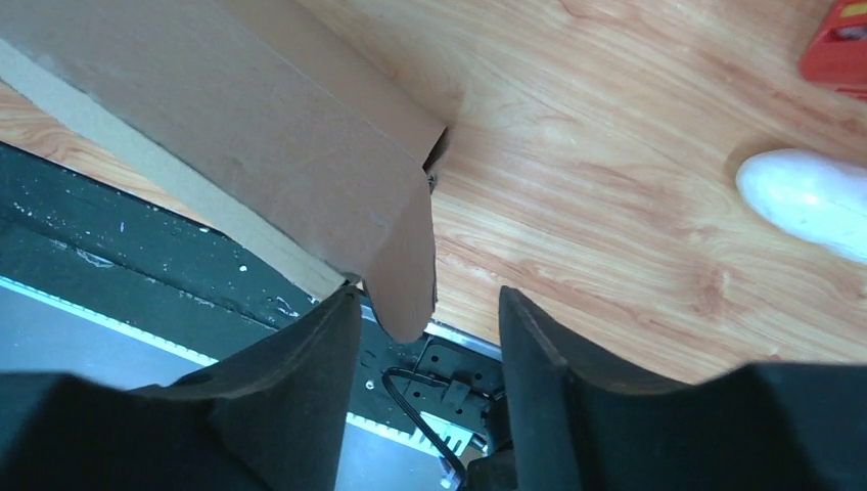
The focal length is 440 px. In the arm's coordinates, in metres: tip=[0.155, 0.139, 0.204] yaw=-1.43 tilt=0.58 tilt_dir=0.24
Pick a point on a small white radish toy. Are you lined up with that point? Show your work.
Small white radish toy: at (802, 188)
Where the gripper would land: (441, 190)
Error right in the picture ~ 0.230 m
Error up in the picture ~ 0.009 m
Picture right, in the arm's axes = (cos(yaw), sin(yaw)) = (cos(-1.43), sin(-1.43)) = (0.140, -0.990)
Picture up, in the arm's axes = (-sin(yaw), cos(yaw)) = (0.990, 0.140)
Move = error right * picture right + error up * picture up = 0.230 * (0.140, -0.990) + 0.009 * (0.990, 0.140) = (0.041, -0.226) m
Target = tip + move = (0.155, 0.139) + (0.041, -0.226) = (0.196, -0.087) m
Distance to move = sqrt(0.041**2 + (-0.226)**2) = 0.230 m
Lined up (within 0.02 m)? 0.230 >= 0.02, so no
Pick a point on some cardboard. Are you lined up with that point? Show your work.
Cardboard: at (206, 123)
Where the gripper would land: (441, 190)
Error right in the picture ~ -0.070 m
Error up in the picture ~ 0.057 m
Picture right, in the arm's axes = (cos(yaw), sin(yaw)) = (cos(-1.43), sin(-1.43)) = (0.140, -0.990)
Picture up, in the arm's axes = (-sin(yaw), cos(yaw)) = (0.990, 0.140)
Move = error right * picture right + error up * picture up = -0.070 * (0.140, -0.990) + 0.057 * (0.990, 0.140) = (0.047, 0.077) m
Target = tip + move = (0.155, 0.139) + (0.047, 0.077) = (0.202, 0.216) m
Distance to move = sqrt(0.047**2 + 0.077**2) = 0.090 m
Lined up (within 0.02 m)? 0.090 >= 0.02, so no
